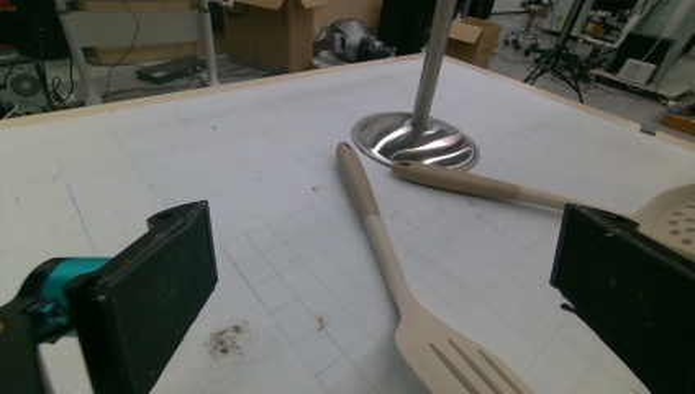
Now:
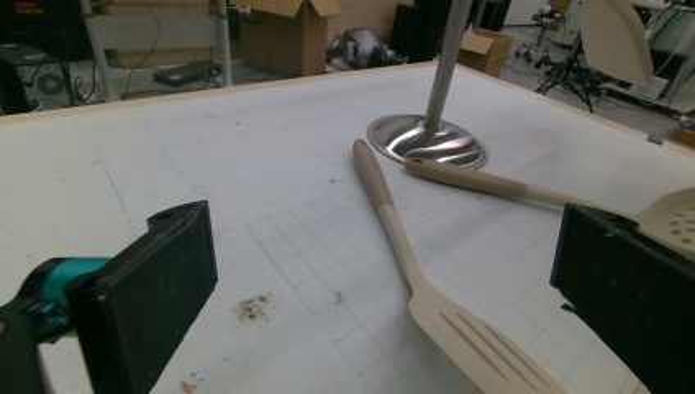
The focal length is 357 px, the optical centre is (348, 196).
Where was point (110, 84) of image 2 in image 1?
[90, 83]
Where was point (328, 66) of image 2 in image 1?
[316, 59]
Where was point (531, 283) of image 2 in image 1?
[527, 296]
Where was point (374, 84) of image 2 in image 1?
[359, 80]
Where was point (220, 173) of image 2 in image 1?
[193, 184]
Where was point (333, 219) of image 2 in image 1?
[315, 232]
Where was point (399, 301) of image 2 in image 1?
[386, 324]
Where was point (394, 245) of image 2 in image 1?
[380, 260]
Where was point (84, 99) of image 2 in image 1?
[63, 99]
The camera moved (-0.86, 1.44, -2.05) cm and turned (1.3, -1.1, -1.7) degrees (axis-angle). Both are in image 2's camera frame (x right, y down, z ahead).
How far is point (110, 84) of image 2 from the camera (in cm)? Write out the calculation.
In image 1: (90, 83)
Lens distortion: small
Without the rotation = (90, 83) rotated by (-1.3, 1.1, 1.7) degrees = (105, 86)
Parallax in x = 105 - 110 = -5 px, too small to triangulate
Estimated depth ≈ 170.0 cm
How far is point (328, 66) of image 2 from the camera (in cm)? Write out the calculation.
In image 1: (316, 59)
Lens distortion: small
Without the rotation = (316, 59) rotated by (-1.3, 1.1, 1.7) degrees = (327, 68)
Parallax in y = 68 - 66 = 2 px, too small to triangulate
Estimated depth ≈ 258.8 cm
